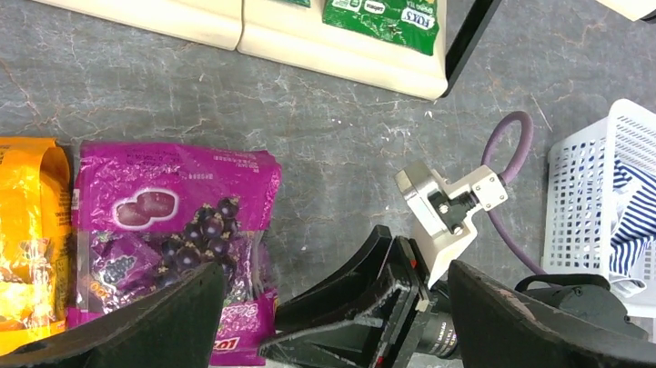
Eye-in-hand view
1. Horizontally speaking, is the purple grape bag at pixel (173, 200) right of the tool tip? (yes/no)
No
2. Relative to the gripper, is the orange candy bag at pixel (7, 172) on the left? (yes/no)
Yes
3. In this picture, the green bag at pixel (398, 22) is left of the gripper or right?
right
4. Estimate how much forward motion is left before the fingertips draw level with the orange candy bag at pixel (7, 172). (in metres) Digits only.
0.074
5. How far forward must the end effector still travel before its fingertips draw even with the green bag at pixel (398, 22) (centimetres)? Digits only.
31.9
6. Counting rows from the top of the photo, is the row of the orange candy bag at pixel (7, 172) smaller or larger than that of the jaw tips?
Smaller
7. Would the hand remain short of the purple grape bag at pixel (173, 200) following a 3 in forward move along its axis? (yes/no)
Yes
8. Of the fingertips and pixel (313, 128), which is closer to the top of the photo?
Pixel (313, 128)
